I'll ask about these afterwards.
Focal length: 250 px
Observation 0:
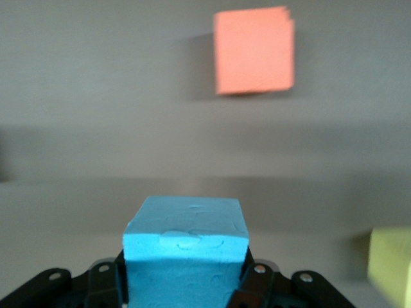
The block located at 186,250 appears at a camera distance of 116 millimetres.
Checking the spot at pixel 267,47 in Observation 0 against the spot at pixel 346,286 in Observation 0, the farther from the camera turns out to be the spot at pixel 346,286 in Observation 0.
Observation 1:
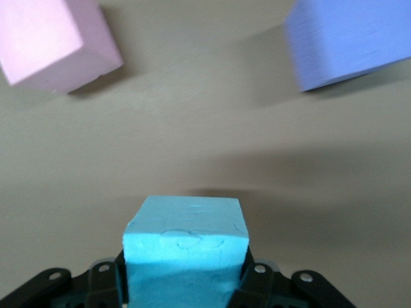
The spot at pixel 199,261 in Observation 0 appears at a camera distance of 117 millimetres.
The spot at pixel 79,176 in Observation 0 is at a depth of 289 millimetres.
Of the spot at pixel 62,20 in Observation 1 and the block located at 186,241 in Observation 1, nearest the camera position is the block located at 186,241 in Observation 1.
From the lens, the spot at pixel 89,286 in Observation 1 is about 101 millimetres away.
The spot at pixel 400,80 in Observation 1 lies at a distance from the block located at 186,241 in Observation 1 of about 219 millimetres.
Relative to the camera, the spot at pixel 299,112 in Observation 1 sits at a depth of 222 millimetres.
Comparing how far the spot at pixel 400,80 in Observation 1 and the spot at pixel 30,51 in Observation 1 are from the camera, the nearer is the spot at pixel 30,51 in Observation 1.
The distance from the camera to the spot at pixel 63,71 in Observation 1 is 196 millimetres.
